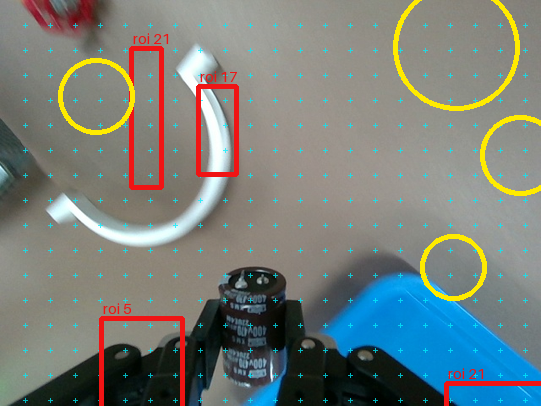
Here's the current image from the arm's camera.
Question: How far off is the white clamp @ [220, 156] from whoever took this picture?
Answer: Roughly 25.5 cm

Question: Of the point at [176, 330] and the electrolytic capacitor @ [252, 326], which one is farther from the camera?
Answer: The point at [176, 330]

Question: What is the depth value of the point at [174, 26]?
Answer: Roughly 26.3 cm

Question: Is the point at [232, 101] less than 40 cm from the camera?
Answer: Yes

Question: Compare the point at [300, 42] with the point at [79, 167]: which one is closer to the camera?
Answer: The point at [300, 42]

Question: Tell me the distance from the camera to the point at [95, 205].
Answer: Roughly 30.6 cm

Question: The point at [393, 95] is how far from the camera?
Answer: Roughly 25.2 cm

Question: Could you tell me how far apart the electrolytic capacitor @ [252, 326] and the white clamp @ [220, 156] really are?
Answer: Roughly 15.0 cm

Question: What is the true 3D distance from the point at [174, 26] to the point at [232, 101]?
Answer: Roughly 7.5 cm

